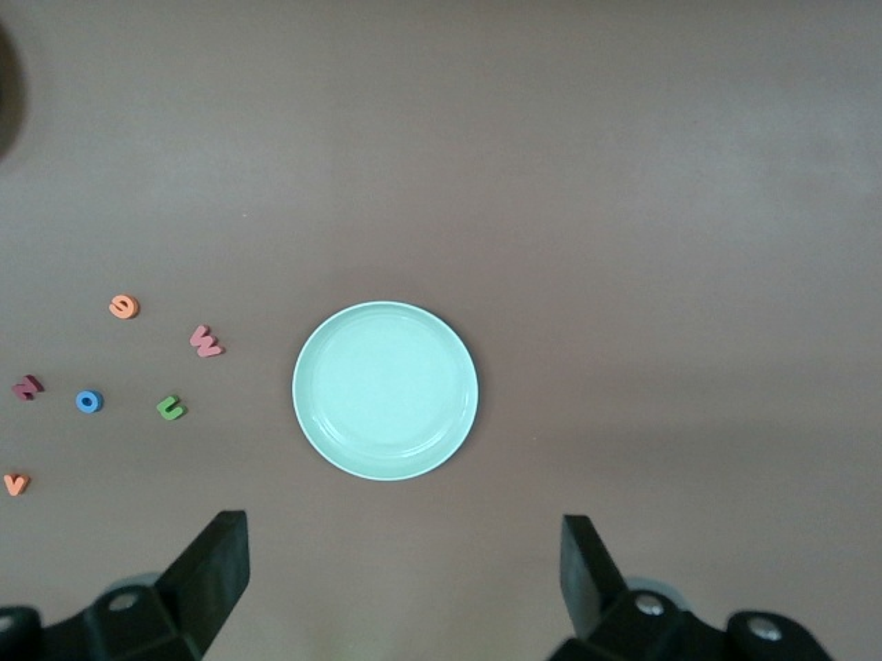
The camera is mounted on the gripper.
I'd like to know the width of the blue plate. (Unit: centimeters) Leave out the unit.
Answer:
19.8
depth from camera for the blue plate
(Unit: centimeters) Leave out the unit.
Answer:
59.0
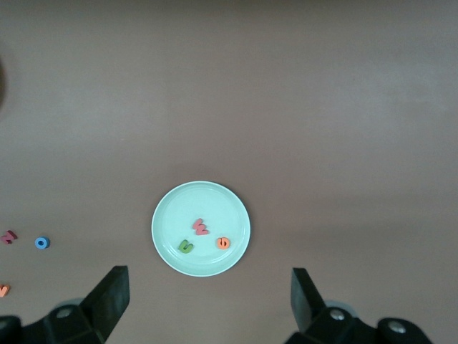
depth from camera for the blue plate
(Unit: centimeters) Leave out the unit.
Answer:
56.8
